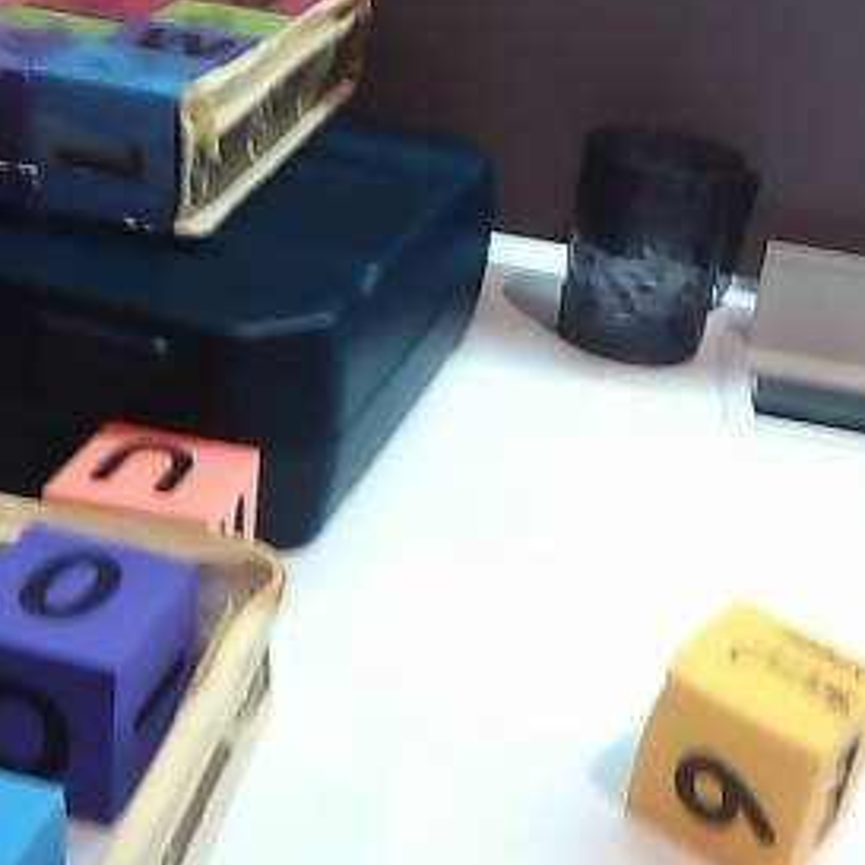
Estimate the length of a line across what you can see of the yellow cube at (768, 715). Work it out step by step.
Real size ≈ 6.7 cm
Edge pixels: (699, 854), (808, 636)
Apparent size = √((808 − 699)² + (854 − 636)²) = 244 px
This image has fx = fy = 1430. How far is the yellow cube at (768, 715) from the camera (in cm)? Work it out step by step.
Depth = focal length × real size / apparent size = 1430 × 6.7 / 244 = 39.3 cm
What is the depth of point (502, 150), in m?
0.755
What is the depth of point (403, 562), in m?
0.508
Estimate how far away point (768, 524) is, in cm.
57.2
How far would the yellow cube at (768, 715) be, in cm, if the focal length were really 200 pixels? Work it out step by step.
Depth = focal length × real size / apparent size = 200 × 6.7 / 244 = 5.5 cm
